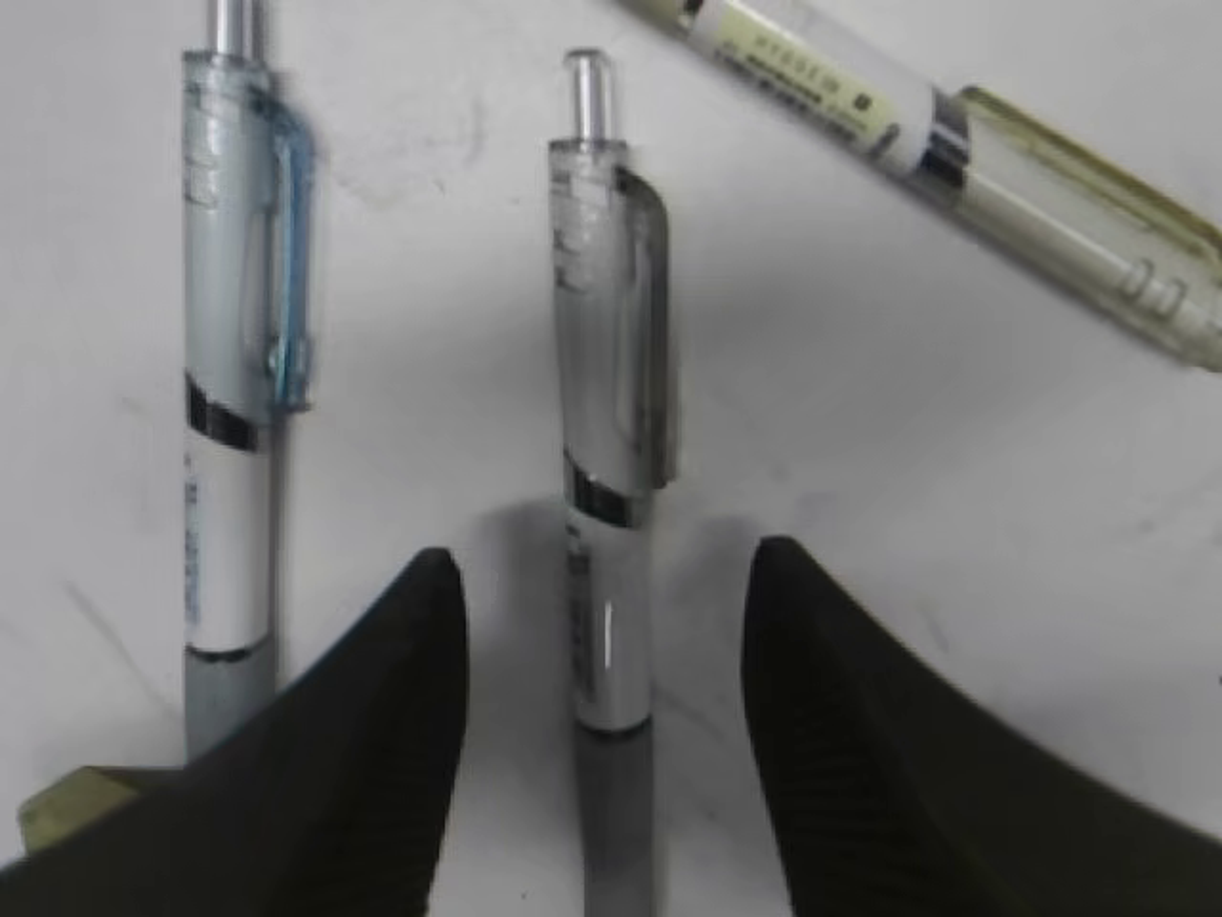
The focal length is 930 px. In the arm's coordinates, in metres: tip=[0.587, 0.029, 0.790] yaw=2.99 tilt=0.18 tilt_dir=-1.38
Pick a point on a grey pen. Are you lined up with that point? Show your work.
Grey pen: pixel (613, 383)
Going straight down, the gripper lands at: (609, 585)
Offset right in the image: about 0.001 m
Offset up in the image: about 0.029 m
Image right, in the arm's axes = (cos(yaw), sin(yaw)) = (cos(2.99), sin(2.99)) = (-0.989, 0.151)
Image up, in the arm's axes = (-sin(yaw), cos(yaw)) = (-0.151, -0.989)
Move = offset right * image right + offset up * image up = 0.001 * (-0.989, 0.151) + 0.029 * (-0.151, -0.989) = (-0.005, -0.029) m
Target = tip + move = (0.587, 0.029) + (-0.005, -0.029) = (0.582, 0.000) m
Length of the move = sqrt((-0.005)^2 + (-0.029)^2) = 0.029 m
Lined up (within 0.02 m)? 0.029 >= 0.02, so no
